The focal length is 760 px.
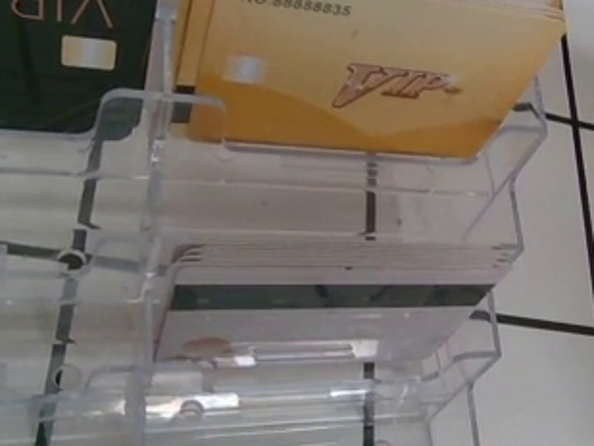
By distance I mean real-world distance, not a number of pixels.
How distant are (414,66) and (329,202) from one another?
103 millimetres

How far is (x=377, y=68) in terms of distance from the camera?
185mm

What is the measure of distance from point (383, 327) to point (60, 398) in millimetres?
97

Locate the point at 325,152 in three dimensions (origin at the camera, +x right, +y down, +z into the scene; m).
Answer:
(0.008, -0.019, 0.203)

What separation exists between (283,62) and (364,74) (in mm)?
21

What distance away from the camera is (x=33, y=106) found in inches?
7.06

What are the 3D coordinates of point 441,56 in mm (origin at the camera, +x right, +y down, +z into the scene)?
(36, -41, 185)

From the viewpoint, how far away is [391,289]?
198 mm

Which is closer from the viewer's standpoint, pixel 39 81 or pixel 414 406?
pixel 39 81

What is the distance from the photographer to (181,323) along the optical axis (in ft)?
0.642

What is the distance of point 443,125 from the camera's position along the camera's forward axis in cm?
20.5

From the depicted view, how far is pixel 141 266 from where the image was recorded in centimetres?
25.2

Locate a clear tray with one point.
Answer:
(321, 346)

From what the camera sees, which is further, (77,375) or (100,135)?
(77,375)

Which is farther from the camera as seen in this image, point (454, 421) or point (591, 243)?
point (591, 243)

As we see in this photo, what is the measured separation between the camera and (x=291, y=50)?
177 millimetres

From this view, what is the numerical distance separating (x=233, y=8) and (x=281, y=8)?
0.010 m

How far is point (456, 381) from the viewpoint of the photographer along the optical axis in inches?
10.51
